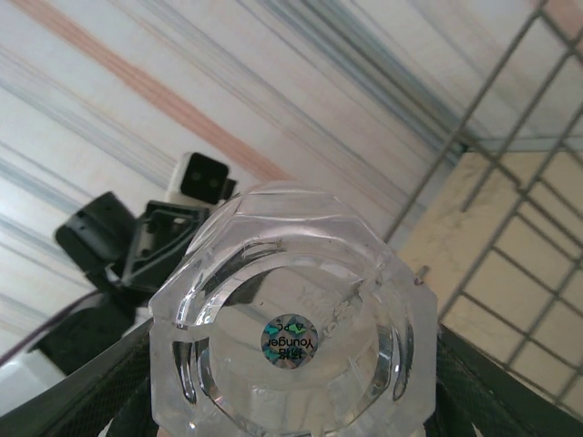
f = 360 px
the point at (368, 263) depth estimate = 7.9 centimeters.
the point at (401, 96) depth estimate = 62.3 centimeters.
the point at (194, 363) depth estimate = 7.8 centimeters.
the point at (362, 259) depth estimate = 7.9 centimeters.
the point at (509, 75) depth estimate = 45.3 centimeters.
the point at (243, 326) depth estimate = 8.1 centimeters.
